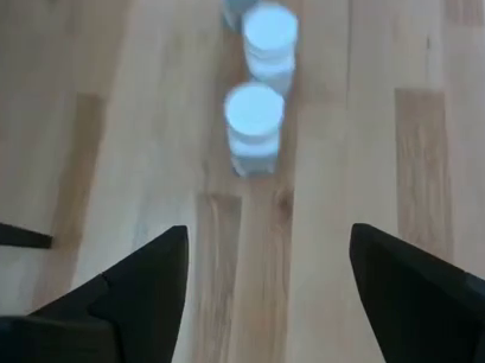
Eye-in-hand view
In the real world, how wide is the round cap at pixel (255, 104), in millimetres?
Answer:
40 mm.
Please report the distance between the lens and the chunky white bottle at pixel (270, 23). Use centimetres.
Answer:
27.8 cm.
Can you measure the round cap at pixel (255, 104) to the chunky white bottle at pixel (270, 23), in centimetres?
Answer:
6.8 cm.
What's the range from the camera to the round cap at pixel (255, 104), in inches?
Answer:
10.1 in.
